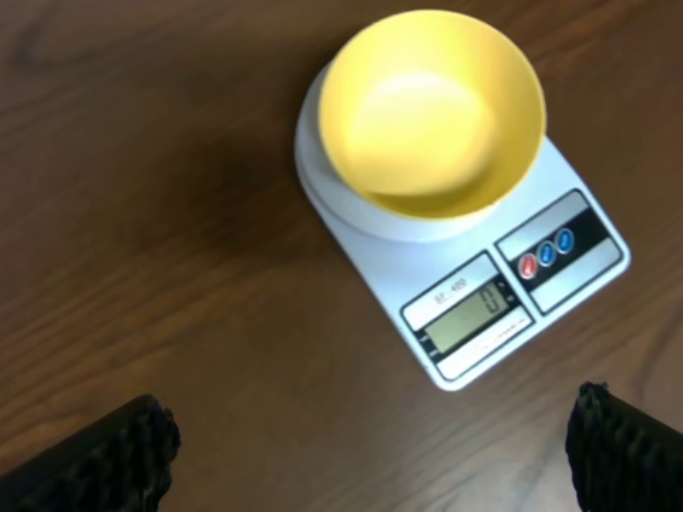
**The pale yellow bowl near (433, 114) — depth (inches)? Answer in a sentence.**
The pale yellow bowl near (433, 114) has a depth from the camera of 11.2 inches.

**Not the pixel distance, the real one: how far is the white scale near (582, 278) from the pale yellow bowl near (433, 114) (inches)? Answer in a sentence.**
As the crow flies, the white scale near (582, 278) to the pale yellow bowl near (433, 114) is 5.5 inches.

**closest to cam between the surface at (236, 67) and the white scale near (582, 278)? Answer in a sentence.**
Of the surface at (236, 67) and the white scale near (582, 278), the shallower in depth is the white scale near (582, 278).

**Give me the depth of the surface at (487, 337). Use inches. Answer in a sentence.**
Judging by eye, the surface at (487, 337) is 11.0 inches from the camera.

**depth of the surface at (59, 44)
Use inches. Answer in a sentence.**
The camera is separated from the surface at (59, 44) by 14.2 inches.

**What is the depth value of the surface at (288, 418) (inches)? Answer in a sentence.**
The picture puts the surface at (288, 418) at a depth of 11.7 inches.

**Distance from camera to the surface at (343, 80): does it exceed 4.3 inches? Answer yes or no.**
Yes

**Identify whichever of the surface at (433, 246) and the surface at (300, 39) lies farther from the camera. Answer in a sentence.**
Comparing how far the surface at (433, 246) and the surface at (300, 39) are from the camera, the farther is the surface at (300, 39).

